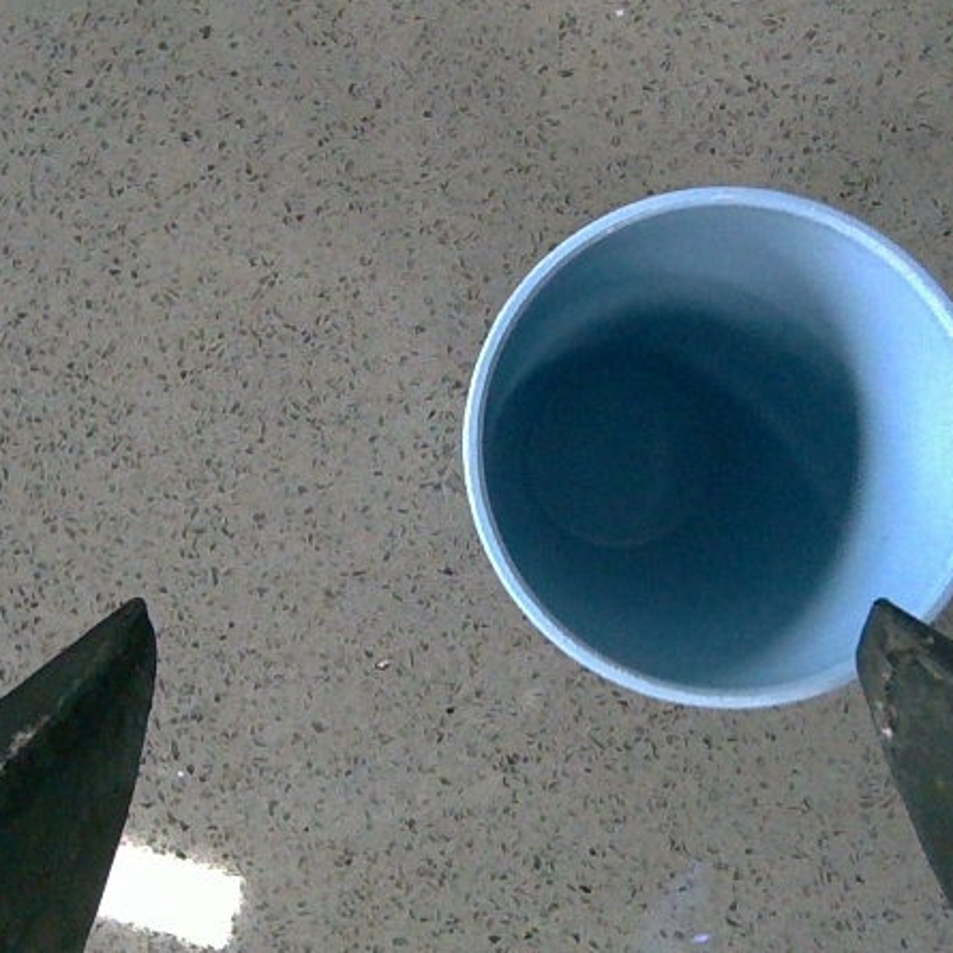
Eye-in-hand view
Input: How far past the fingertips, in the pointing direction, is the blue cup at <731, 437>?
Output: Approximately 11.8cm
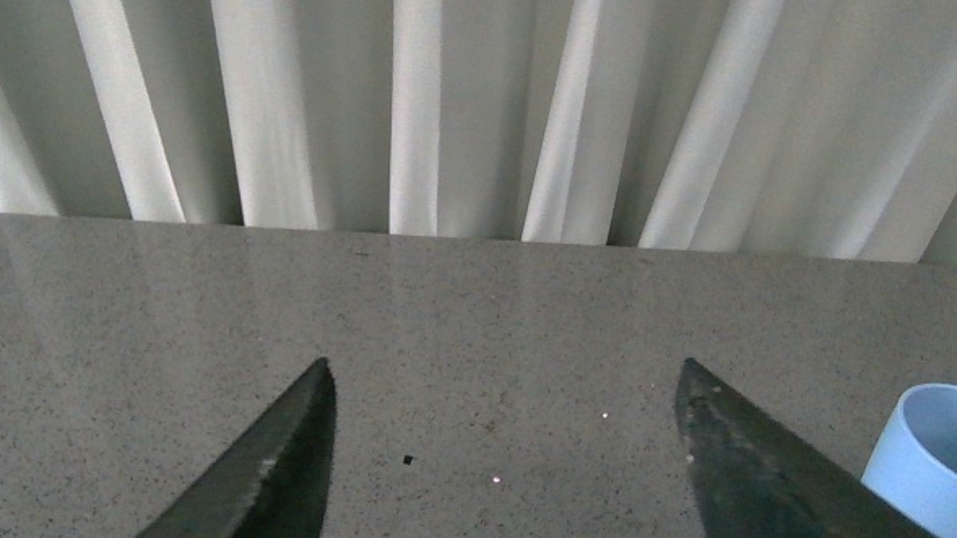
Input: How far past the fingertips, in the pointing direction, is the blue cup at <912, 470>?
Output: Approximately 13.9cm
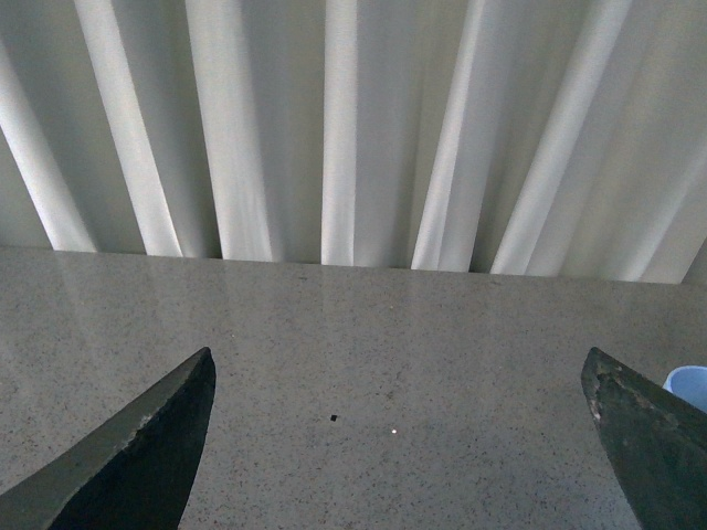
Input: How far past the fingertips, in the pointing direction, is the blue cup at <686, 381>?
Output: Approximately 18.4cm
